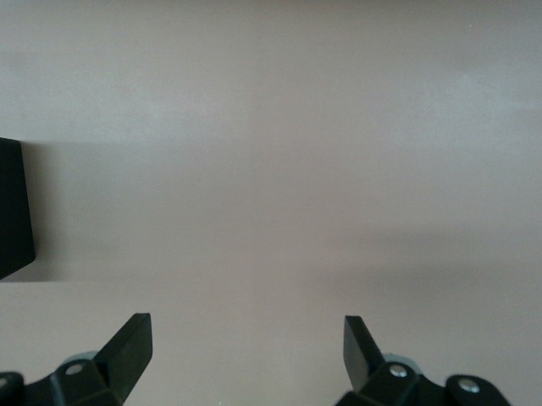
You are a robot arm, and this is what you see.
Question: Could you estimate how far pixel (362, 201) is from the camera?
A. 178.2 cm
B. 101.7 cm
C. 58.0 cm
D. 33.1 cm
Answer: C. 58.0 cm

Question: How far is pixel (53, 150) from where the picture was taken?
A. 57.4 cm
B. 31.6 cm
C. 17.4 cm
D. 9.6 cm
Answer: A. 57.4 cm

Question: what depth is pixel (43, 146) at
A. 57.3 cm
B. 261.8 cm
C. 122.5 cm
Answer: A. 57.3 cm

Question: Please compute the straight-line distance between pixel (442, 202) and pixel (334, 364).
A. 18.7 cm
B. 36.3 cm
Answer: B. 36.3 cm

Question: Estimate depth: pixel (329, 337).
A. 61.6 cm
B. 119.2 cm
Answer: A. 61.6 cm

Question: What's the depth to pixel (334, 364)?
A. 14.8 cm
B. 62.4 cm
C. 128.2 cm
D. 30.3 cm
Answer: B. 62.4 cm

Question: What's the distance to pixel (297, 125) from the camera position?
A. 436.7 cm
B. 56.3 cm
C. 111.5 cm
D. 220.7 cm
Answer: B. 56.3 cm

